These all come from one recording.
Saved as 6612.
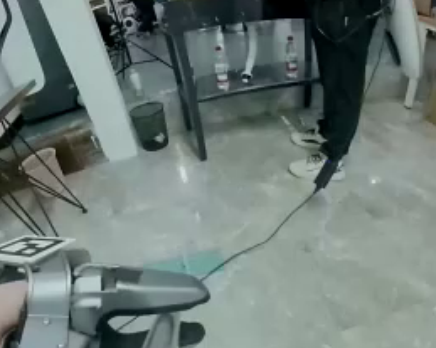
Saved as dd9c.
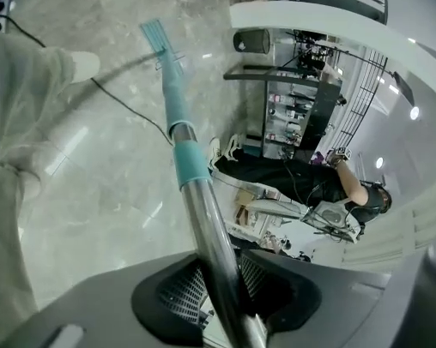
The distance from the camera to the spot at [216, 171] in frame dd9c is 140 centimeters.
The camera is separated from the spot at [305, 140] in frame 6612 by 166 centimeters.
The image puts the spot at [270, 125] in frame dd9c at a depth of 127 centimeters.
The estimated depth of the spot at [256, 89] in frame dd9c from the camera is 134 centimeters.
